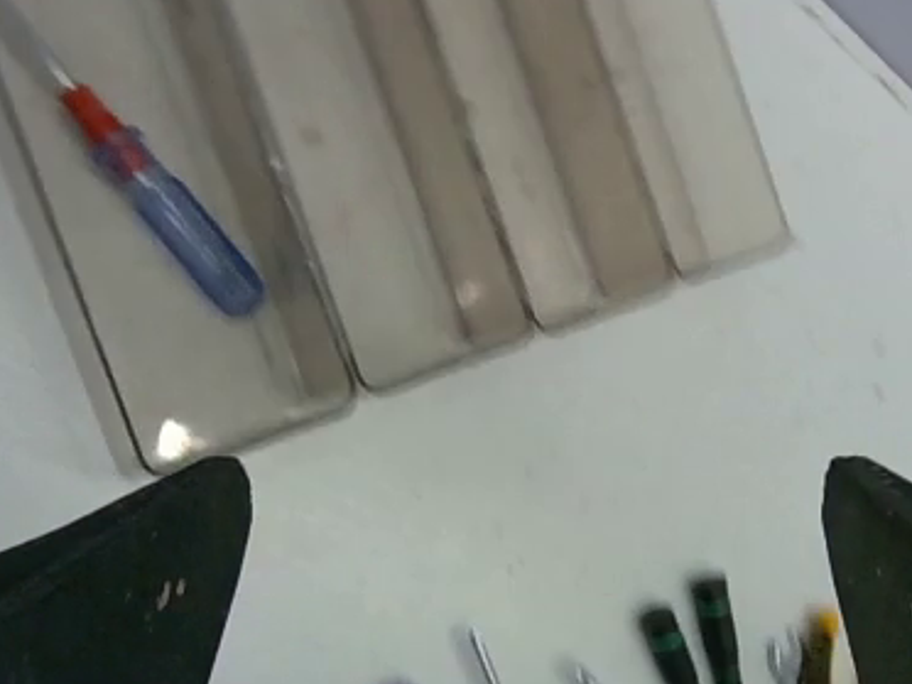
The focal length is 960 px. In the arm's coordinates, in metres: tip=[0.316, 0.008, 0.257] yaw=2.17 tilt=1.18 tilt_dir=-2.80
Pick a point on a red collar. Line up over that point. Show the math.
Red collar: pixel (89, 114)
Going straight down, the gripper lands at: (195, 543)
Offset right in the picture ~ -0.054 m
Offset up in the picture ~ 0.158 m
Picture right, in the arm's axes = (cos(yaw), sin(yaw)) = (cos(2.17), sin(2.17)) = (-0.564, 0.826)
Picture up, in the arm's axes = (-sin(yaw), cos(yaw)) = (-0.826, -0.564)
Move = offset right * picture right + offset up * picture up = -0.054 * (-0.564, 0.826) + 0.158 * (-0.826, -0.564) = (-0.100, -0.134) m
New position = tip + move = (0.316, 0.008) + (-0.100, -0.134) = (0.216, -0.126) m
Length of the move = sqrt((-0.100)**2 + (-0.134)**2) = 0.167 m
Already lined up (within 0.02 m)? 0.167 >= 0.02, so no
